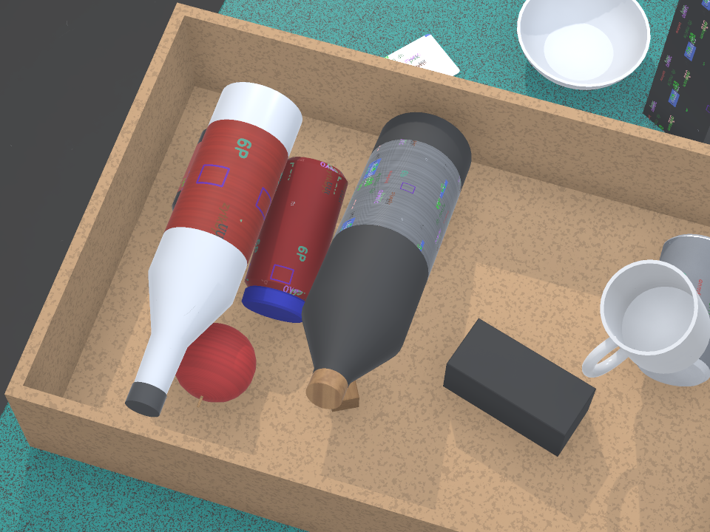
Guess how far the point at <479, 312> is from the lens.
Answer: 1.46 meters
How far does the camera sit from the box at <518, 386>?
Answer: 1.37 meters
4 meters — is the bowl at <583, 40> closer than that to the camera?
Answer: Yes
What's the camera depth reading for the bottle at <213, 229>?
Answer: 1.35 meters
